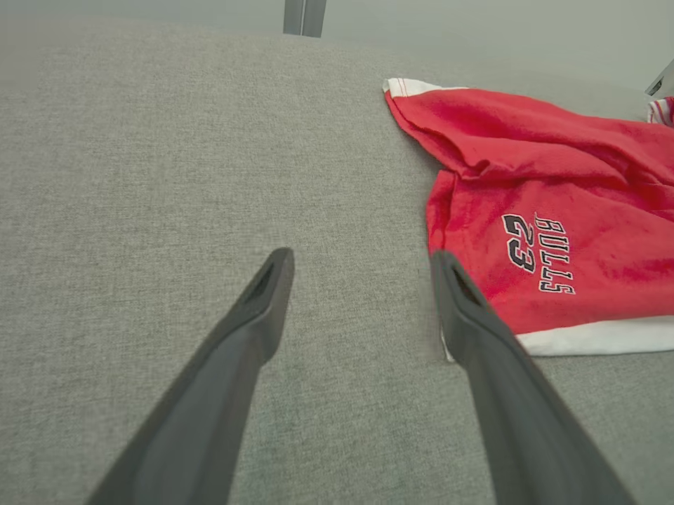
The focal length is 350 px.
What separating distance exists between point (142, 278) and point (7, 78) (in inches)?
8.25

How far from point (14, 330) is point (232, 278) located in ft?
0.311

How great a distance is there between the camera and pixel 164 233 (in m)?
0.188

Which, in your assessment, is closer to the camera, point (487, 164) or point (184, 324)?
point (184, 324)

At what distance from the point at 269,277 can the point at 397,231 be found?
140mm

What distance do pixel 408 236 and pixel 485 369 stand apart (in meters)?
0.154

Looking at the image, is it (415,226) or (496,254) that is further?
(415,226)

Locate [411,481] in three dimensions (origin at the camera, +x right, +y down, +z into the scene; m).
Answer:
(0.034, 0.104, 0.155)

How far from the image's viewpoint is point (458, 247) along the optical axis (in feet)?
0.689

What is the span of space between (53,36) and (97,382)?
1.024 feet

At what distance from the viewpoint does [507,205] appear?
230 mm

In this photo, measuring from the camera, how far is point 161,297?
0.170 m

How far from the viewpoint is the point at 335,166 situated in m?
0.241

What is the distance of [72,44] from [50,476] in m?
0.319

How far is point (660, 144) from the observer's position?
0.284m

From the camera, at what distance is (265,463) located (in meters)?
0.147

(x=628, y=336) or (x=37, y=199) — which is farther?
(x=628, y=336)

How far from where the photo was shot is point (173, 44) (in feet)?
0.996

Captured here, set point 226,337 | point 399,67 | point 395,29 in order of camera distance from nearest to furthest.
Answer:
point 226,337 < point 399,67 < point 395,29

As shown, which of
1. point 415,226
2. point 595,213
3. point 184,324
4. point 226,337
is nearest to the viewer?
point 226,337

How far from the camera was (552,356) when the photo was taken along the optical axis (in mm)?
198

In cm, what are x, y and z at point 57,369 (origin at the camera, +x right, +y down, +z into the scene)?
(-11.8, 5.0, 14.8)

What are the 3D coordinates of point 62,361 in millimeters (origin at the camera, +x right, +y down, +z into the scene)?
(-118, 47, 149)
